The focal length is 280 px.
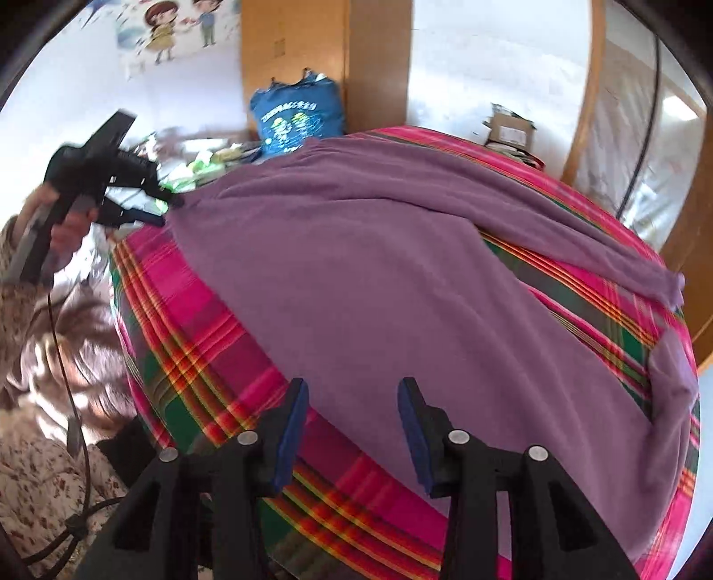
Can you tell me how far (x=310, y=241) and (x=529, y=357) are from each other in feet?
0.654

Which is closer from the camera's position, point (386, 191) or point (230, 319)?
point (230, 319)

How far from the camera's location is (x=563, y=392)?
13.9 centimetres

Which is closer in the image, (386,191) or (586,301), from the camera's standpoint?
(586,301)

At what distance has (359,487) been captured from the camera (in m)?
0.119

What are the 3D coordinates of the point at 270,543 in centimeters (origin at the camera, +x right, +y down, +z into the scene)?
(-4.2, 11.5, 9.8)

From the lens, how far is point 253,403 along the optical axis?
147mm

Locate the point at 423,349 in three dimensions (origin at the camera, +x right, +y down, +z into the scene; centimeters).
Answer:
(4.4, 2.2, 16.9)

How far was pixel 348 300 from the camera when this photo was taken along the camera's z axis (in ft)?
0.637

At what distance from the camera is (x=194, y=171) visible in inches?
24.21

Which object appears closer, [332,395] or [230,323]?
[332,395]

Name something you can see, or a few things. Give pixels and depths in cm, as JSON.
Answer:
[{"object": "blue bag", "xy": [298, 116], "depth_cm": 67.3}, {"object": "cardboard box", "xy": [508, 126], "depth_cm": 90.3}, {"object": "pink plaid cloth", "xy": [178, 321], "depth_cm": 18.4}, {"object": "purple sweater", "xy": [379, 267], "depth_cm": 21.4}]

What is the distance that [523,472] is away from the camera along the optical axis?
0.195 feet

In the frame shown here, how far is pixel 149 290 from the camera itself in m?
0.207

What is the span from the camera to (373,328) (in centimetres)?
17.9

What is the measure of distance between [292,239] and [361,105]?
3.938ft

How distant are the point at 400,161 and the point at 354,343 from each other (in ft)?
1.008

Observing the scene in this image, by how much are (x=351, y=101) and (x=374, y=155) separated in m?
0.932
